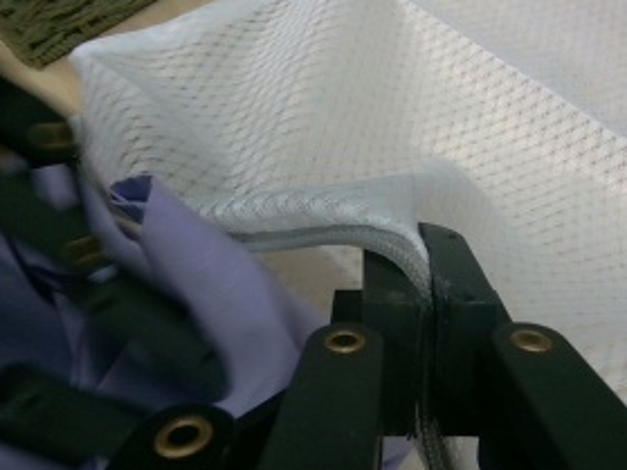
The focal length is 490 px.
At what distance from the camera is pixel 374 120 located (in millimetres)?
227

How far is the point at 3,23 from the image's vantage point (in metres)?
0.231

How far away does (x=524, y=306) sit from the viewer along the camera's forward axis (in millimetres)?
188

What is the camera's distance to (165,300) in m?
0.092

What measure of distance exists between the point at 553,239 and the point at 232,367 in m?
0.159

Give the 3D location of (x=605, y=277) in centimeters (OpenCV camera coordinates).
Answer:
(12.2, 1.8, 19.2)

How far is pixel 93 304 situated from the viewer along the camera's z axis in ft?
0.280

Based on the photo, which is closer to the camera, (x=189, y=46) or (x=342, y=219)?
(x=342, y=219)

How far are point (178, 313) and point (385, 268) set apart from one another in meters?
0.039

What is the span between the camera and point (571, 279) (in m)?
0.193

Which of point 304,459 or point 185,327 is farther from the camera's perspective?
point 185,327

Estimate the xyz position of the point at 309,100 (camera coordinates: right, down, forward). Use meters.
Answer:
(-0.002, -0.062, 0.225)

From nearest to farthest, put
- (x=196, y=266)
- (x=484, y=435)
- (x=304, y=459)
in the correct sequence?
(x=304, y=459) < (x=484, y=435) < (x=196, y=266)

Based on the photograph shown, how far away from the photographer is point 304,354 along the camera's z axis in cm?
6.9

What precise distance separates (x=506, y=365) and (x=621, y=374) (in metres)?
0.140

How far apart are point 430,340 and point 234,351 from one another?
0.039m

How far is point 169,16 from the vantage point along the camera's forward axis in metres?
0.265

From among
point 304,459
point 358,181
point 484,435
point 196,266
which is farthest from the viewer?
point 358,181

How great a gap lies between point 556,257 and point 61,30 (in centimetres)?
25.3

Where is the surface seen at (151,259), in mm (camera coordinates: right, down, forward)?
(-29, 4, 92)

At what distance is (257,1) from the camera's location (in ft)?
0.851

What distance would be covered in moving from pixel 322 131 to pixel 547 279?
0.116 m

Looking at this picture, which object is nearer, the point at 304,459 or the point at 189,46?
the point at 304,459
